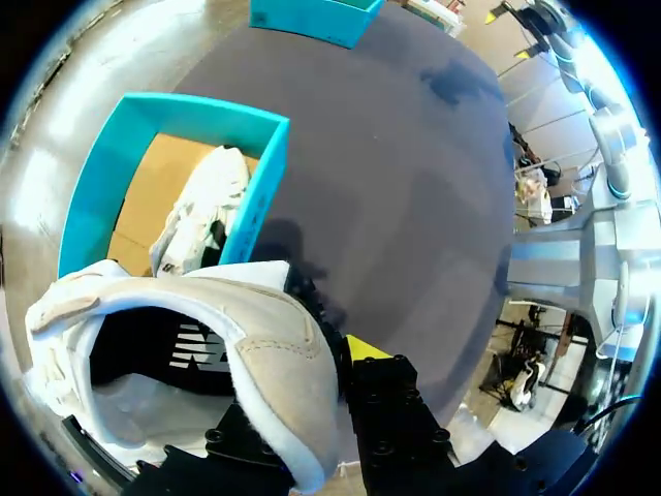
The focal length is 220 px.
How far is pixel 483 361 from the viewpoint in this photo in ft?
4.799

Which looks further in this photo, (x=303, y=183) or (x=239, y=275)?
(x=303, y=183)

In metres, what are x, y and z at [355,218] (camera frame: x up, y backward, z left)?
(0.059, -0.372, -0.046)

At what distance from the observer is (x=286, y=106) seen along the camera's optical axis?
0.346m

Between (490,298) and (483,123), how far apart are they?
54.6 cm

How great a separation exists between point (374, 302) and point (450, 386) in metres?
0.359

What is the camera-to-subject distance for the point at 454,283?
0.422 meters

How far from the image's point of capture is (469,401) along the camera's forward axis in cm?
143.5

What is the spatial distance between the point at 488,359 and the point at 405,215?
6.715 feet

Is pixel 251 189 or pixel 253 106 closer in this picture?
pixel 251 189

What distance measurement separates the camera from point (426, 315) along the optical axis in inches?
15.89

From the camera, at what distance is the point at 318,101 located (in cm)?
36.0

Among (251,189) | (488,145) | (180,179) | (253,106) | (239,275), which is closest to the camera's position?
(239,275)

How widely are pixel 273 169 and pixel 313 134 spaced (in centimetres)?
15.9

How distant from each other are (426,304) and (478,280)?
180mm

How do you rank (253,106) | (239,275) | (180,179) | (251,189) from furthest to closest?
(253,106) → (180,179) → (251,189) → (239,275)

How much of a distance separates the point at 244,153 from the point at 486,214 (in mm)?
573

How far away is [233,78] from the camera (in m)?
0.320

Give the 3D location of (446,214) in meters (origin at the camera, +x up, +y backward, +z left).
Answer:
(0.084, -0.419, -0.255)

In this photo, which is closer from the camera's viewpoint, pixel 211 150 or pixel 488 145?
pixel 211 150

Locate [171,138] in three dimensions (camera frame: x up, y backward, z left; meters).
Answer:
(0.215, -0.290, 0.295)

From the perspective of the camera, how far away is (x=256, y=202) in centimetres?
23.3

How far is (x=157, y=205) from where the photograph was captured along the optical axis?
0.941 feet
